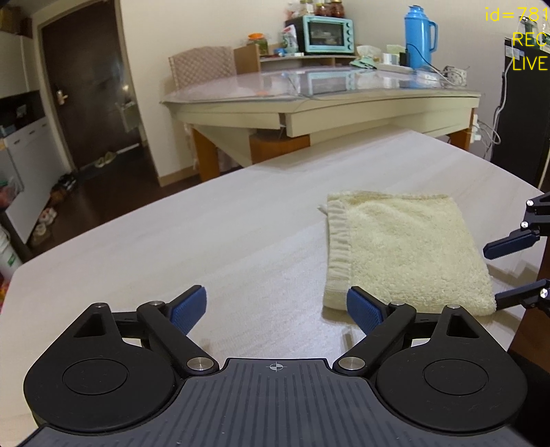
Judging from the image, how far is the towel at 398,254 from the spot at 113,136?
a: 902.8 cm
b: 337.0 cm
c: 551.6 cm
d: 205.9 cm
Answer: b
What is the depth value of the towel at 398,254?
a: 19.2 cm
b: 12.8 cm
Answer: a
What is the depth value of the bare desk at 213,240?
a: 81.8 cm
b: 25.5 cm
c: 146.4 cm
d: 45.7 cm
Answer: b
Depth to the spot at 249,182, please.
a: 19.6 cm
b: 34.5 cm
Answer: b
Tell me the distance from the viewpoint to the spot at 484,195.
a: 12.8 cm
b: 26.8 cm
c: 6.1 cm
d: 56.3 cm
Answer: b
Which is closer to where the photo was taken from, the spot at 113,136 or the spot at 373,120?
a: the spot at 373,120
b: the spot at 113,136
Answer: a
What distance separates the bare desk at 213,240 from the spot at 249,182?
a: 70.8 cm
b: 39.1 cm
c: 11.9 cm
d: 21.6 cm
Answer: c
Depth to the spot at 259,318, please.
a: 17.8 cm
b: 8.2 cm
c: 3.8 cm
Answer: a
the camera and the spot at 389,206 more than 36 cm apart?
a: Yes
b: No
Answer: b
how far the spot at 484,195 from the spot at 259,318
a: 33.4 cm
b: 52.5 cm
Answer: a
